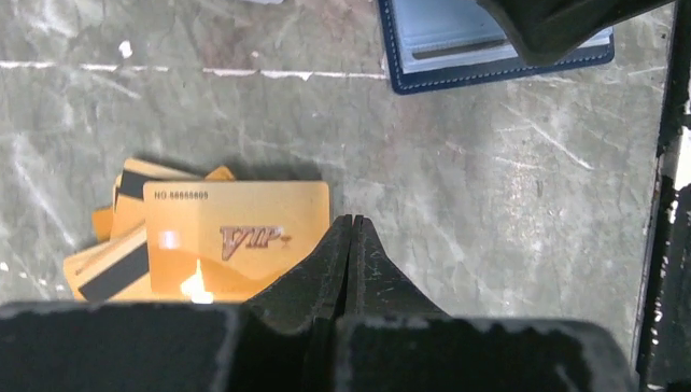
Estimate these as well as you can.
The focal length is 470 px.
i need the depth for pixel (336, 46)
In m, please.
0.214
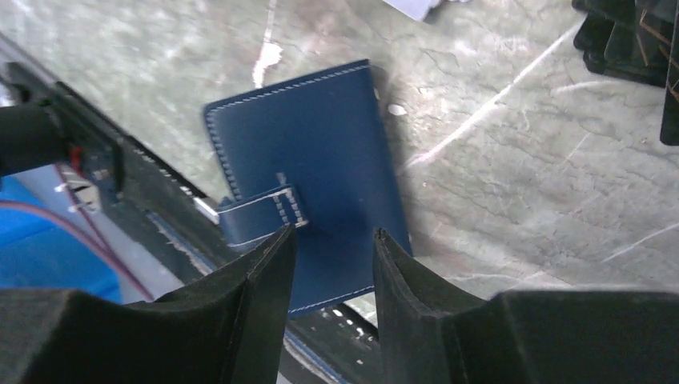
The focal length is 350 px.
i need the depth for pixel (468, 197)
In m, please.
0.159
